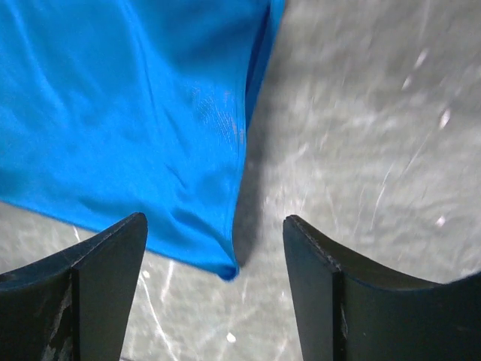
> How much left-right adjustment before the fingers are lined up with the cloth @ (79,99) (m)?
Left by 0.129 m.
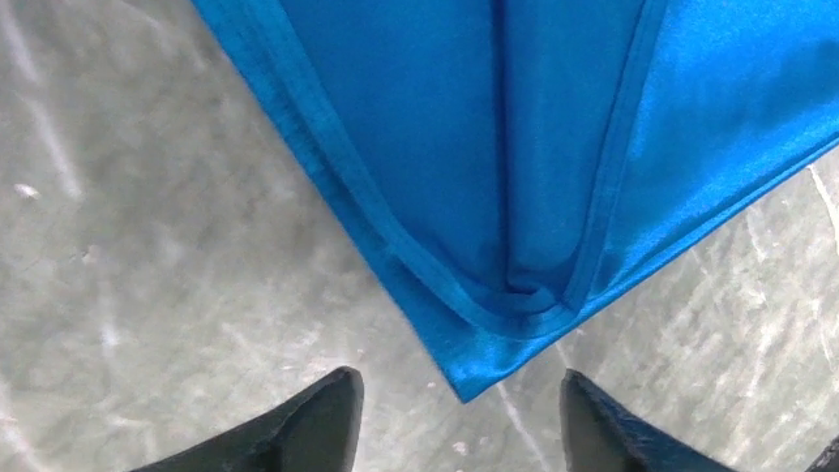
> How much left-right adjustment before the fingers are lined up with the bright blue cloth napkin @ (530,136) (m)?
Right by 0.021 m.
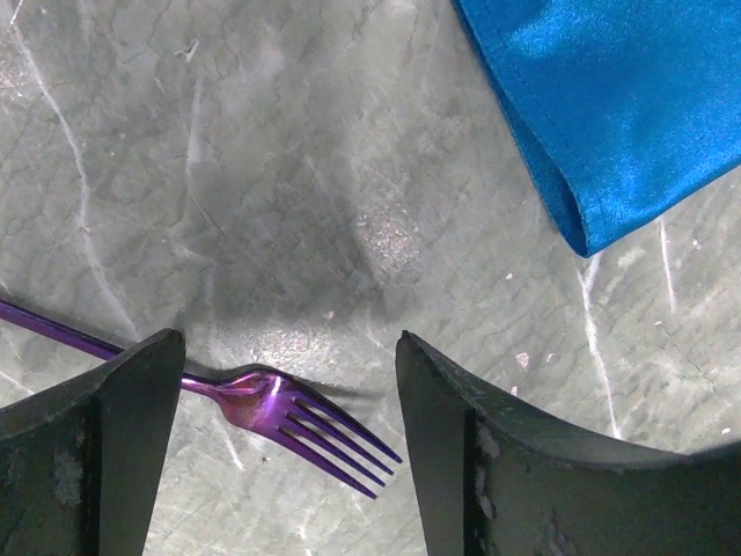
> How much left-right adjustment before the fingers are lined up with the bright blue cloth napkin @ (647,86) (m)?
Right by 0.099 m.
